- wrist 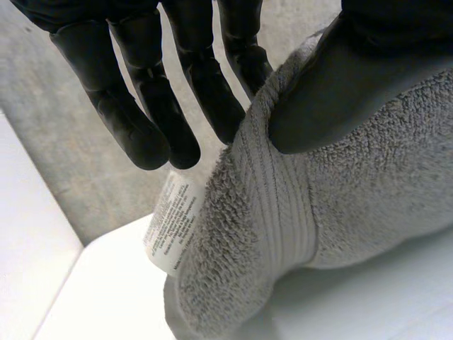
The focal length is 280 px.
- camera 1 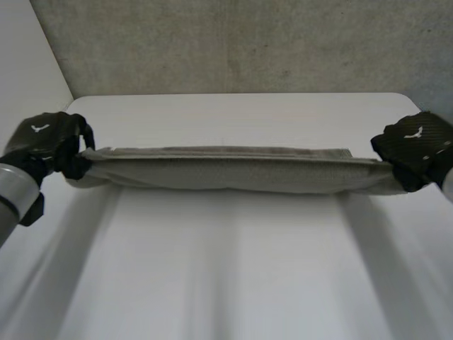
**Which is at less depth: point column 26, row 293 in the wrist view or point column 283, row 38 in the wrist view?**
point column 26, row 293 in the wrist view

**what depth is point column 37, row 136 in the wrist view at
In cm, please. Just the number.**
61.1

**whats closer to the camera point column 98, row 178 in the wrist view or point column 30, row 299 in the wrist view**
point column 30, row 299 in the wrist view

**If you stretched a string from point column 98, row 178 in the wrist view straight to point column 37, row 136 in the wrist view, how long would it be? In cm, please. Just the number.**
15.6

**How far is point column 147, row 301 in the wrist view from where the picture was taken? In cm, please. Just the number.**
38.9

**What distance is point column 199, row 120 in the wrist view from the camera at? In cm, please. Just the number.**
68.2

